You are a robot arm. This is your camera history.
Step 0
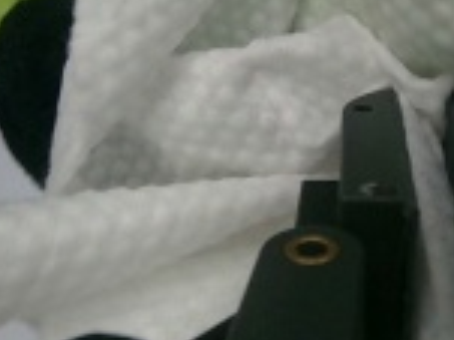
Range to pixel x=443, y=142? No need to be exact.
10 centimeters.

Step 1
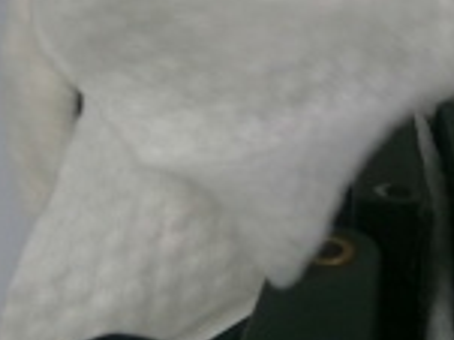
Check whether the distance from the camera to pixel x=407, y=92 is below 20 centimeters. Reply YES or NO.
YES.

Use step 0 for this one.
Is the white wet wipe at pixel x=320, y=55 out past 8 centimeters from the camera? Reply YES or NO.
YES.

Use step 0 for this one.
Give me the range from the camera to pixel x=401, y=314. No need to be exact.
8 centimeters.

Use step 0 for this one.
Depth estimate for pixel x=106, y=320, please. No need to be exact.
10 centimeters.

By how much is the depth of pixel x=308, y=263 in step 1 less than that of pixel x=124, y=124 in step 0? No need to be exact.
3 centimeters.

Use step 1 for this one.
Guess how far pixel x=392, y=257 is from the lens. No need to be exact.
8 centimeters.

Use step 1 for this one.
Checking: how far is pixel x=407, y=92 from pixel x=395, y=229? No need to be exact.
3 centimeters.

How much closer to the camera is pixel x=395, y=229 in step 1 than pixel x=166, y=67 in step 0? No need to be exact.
3 centimeters.

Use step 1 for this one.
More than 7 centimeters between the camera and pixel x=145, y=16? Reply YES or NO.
YES.

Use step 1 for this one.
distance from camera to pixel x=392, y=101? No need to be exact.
10 centimeters.

